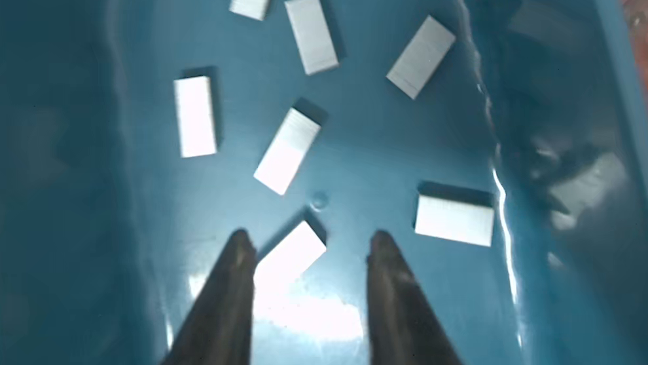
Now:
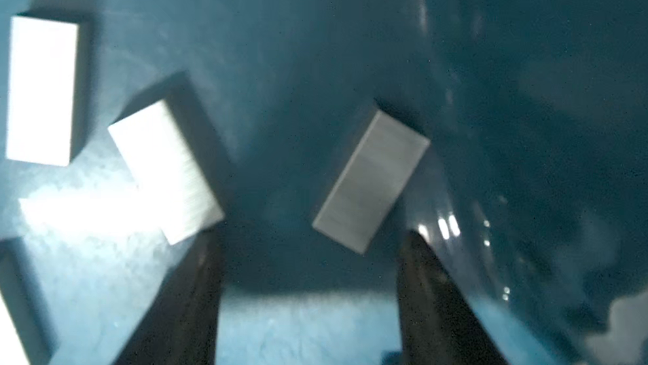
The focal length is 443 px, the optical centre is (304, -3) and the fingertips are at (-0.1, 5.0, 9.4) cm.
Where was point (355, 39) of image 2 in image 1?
out of view
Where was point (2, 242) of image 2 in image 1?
[208, 67]
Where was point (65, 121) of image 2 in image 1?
out of view
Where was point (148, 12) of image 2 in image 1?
out of view
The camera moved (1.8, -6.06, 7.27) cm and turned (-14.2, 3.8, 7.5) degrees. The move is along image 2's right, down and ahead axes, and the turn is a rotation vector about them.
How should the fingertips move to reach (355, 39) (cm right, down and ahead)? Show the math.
Match in image 1: out of view, so can't triangulate
Depth ≈ 8.9 cm
Right of the camera = (x − centre x) × depth / focal length = (355 − 304) × 8.9 / 443 = 1.0 cm
Down from the camera = (y − centre y) × depth / focal length = (39 − (-3)) × 8.9 / 443 = 0.8 cm
From the fingertips = (right, down, depth) − fingertips = (1.0, 0.8, 8.9) − (-0.1, 5.0, 9.4) = (1.1, -4.2, -0.5) cm
Between the fingers? no
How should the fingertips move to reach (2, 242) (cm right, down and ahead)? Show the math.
Match in image 1: (208, 67)
Lens distortion: small
With the camera's turn undone = (208, 67) rotated by (14.2, -3.8, -7.5) degrees = (181, -29)
Shift in y = -29 − 242 = -271 px
Pixels from centre = -29 − (-3) = -26 px
Depth = (focal length × move down − pixels from centre × move ahead) / shift = (443 × (-6.06) − (-26) × 7.27) / (-271) = (-2684.58 − (-189.02)) / (-271) = -2495.56 / (-271) = 9.2 cm
Right of the camera ≈ -6.3 cm
Down from the camera ≈ 4.7 cm
From the fingertips = (right, down, depth) − fingertips = (-6.3, 4.7, 9.2) − (-0.1, 5.0, 9.4) = (-6.2, -0.3, -0.2) cm
Between the fingers? no
